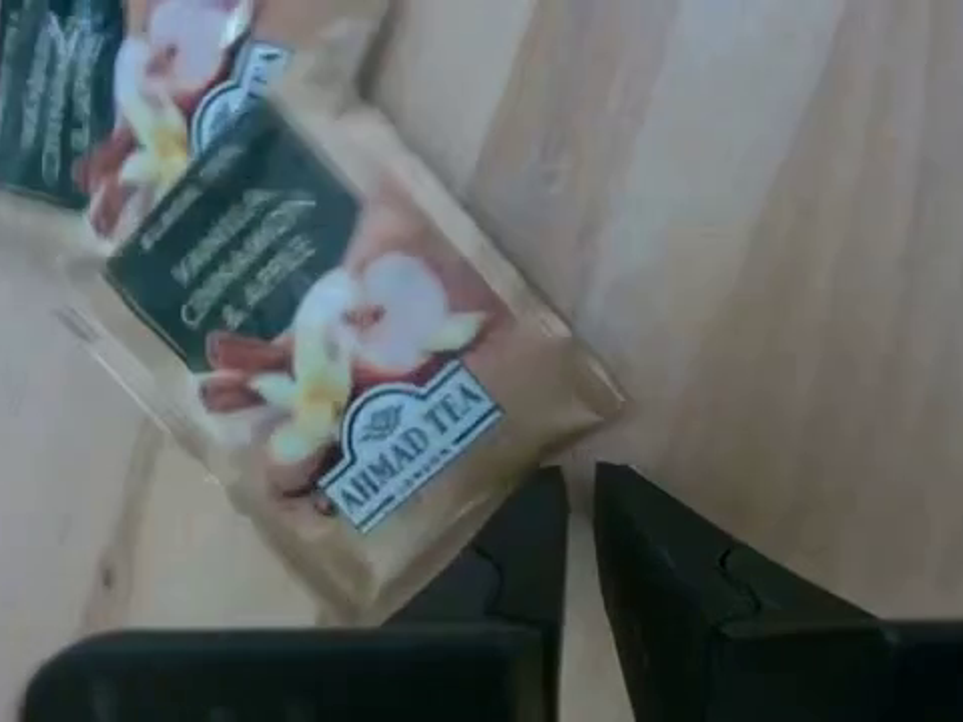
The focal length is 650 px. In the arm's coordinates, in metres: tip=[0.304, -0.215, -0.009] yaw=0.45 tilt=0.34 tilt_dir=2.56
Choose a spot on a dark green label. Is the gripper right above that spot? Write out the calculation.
Dark green label: at (215, 269)
Where the gripper would land: (573, 480)
Offset right in the picture ≈ -0.064 m
Offset up in the picture ≈ 0.036 m
Picture right, in the arm's axes = (cos(yaw), sin(yaw)) = (cos(0.45), sin(0.45)) = (0.900, 0.435)
Picture up, in the arm's axes = (-sin(yaw), cos(yaw)) = (-0.435, 0.900)
Move = offset right × picture right + offset up × picture up = -0.064 × (0.900, 0.435) + 0.036 × (-0.435, 0.900) = (-0.073, 0.005) m
Goal = tip + move = (0.304, -0.215) + (-0.073, 0.005) = (0.231, -0.210) m
Distance to move = √((-0.073)² + 0.005²) = 0.073 m
Lined up (within 0.02 m)? 0.073 ≥ 0.02, so no
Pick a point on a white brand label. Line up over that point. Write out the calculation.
White brand label: at (412, 424)
Where the gripper would land: (573, 480)
Offset right in the picture ≈ -0.027 m
Offset up in the picture ≈ 0.010 m
Picture right, in the arm's axes = (cos(yaw), sin(yaw)) = (cos(0.45), sin(0.45)) = (0.900, 0.435)
Picture up, in the arm's axes = (-sin(yaw), cos(yaw)) = (-0.435, 0.900)
Move = offset right × picture right + offset up × picture up = -0.027 × (0.900, 0.435) + 0.010 × (-0.435, 0.900) = (-0.029, -0.003) m
Goal = tip + move = (0.304, -0.215) + (-0.029, -0.003) = (0.275, -0.218) m
Distance to move = √((-0.029)² + (-0.003)²) = 0.029 m
Lined up before the move (within 0.02 m)? 0.029 ≥ 0.02, so no
